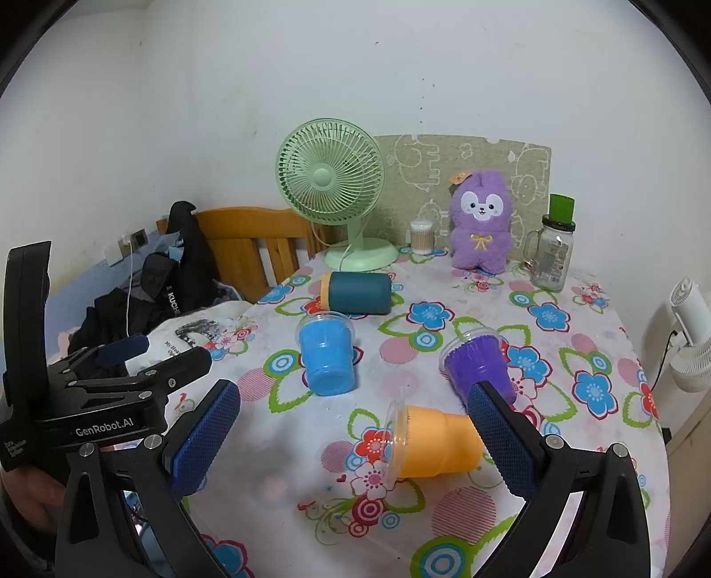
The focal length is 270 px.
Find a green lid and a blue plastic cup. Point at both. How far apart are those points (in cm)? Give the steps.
Green lid: at (561, 205), depth ≈ 36.4 cm
Blue plastic cup: at (324, 336), depth ≈ 31.0 cm
Gap in the image plane ≈ 46.1 cm
Depth gap = 36.4 − 31.0 = 5.4 cm
Distance = √(gap in the image plane² + depth gap²) = √(46.1² + 5.4²) = 46.4 cm
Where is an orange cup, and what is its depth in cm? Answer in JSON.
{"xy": [430, 442], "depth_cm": 18.4}
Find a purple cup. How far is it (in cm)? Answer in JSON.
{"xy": [472, 358], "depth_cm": 25.7}
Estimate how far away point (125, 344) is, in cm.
17.8
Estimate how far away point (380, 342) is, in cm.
38.6
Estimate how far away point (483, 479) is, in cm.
19.6
